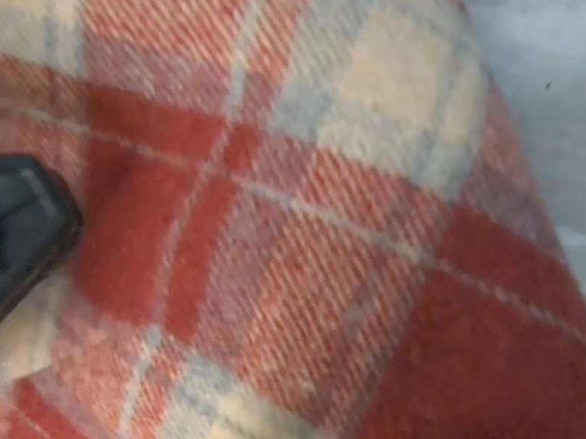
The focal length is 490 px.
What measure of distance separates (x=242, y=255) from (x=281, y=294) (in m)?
0.01

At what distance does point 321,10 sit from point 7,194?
0.230ft

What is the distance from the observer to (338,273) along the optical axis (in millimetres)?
97

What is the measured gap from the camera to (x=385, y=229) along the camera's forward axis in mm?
95

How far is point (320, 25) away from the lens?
106 millimetres

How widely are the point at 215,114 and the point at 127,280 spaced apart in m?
0.04

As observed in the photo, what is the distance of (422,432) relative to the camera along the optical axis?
0.290 feet

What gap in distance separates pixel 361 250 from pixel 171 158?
4.9 cm

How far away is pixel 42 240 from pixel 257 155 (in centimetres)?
4.5

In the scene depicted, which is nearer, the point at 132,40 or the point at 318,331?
the point at 318,331

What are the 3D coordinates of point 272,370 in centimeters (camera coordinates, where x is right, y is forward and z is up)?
(-0.4, 10.1, -3.0)

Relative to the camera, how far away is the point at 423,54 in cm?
10.3

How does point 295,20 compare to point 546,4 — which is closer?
point 295,20

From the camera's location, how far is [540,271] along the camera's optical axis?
0.09m

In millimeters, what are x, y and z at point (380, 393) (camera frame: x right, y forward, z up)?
(17, 92, -32)

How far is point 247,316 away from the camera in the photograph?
0.340 ft

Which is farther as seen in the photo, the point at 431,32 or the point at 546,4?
the point at 546,4

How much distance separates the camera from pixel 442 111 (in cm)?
10.0

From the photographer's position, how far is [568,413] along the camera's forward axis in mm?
82

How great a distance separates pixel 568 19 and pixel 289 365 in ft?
0.34

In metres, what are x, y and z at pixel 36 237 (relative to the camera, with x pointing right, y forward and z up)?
(-0.049, 0.097, -0.004)
